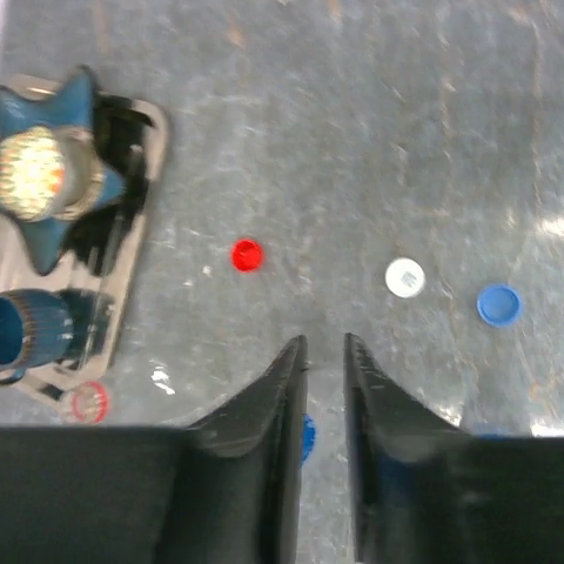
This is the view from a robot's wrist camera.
Suppose the red cap at pixel (246, 253) gets towed away from the white cap at pixel (405, 276). Which side of the red cap at pixel (246, 253) is at the back, left or right?

Right

From the camera's view, which way, right or left, would the blue cap at pixel (499, 302) need to slide to meet the gripper?

Left

If the picture were mirrored vertically, on which side of the blue cap at pixel (499, 302) would the red cap at pixel (246, 253) show up, left or right?

Left

Suppose the picture is shown in a mirror. Does the white cap at pixel (405, 276) then appear on the right?

No

